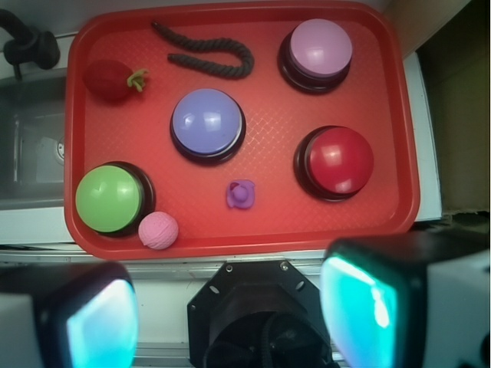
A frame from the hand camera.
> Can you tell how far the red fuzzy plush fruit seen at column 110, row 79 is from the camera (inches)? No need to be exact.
10 in
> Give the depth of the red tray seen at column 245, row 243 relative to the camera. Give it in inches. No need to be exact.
11 in
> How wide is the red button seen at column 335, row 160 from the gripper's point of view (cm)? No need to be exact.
7 cm
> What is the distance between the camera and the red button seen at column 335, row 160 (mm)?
257 mm
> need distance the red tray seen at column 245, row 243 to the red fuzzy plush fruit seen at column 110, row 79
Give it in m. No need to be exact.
0.23 m
